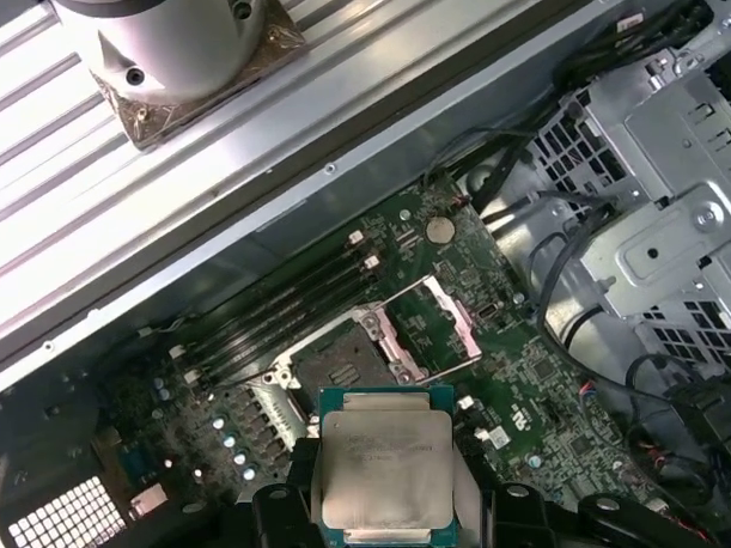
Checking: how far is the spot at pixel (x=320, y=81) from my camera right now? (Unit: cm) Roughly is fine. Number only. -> 38
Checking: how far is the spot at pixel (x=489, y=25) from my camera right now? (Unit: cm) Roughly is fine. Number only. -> 38
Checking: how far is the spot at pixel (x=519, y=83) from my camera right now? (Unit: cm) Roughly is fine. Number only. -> 27
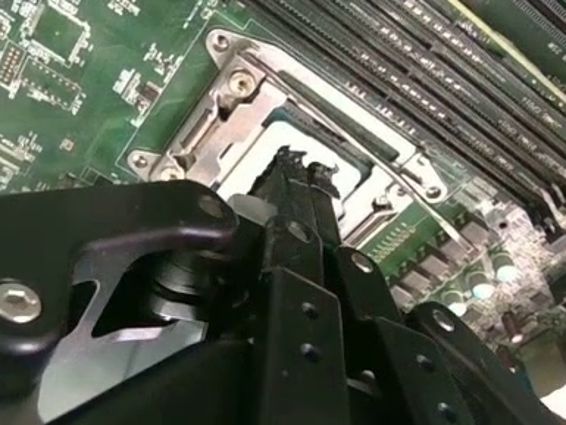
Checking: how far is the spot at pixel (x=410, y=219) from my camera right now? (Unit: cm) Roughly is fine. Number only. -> 23
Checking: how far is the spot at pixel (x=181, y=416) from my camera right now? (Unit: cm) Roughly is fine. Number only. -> 7
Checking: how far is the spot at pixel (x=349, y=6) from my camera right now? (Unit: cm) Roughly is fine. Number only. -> 18
